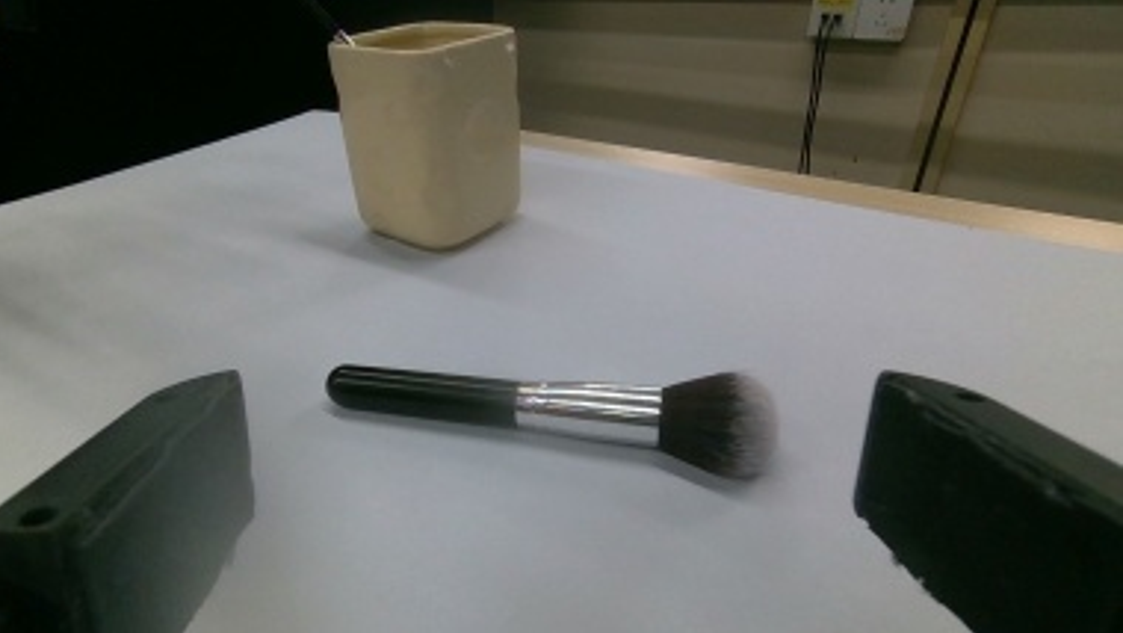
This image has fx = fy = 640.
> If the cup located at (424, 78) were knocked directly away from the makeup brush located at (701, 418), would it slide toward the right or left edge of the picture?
left
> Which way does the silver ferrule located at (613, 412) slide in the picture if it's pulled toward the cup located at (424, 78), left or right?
left
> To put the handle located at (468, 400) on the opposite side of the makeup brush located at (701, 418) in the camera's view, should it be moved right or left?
right
